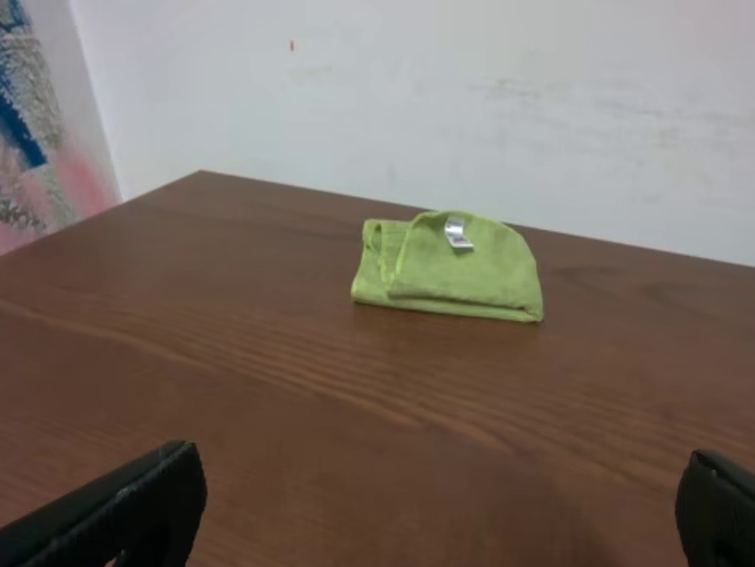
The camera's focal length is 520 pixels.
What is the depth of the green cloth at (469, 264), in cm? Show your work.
True span ≈ 15.9 cm
Opposite edges: (363, 253), (534, 271)
Span in the image = √((534 - 363)² + (271 - 253)²) = 172 px
Distance = focal length × true span / span in the image = 520 × 15.9 / 172 = 48.1 cm
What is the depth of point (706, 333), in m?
0.454
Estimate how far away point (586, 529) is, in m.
0.281
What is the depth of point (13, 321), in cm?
41.3
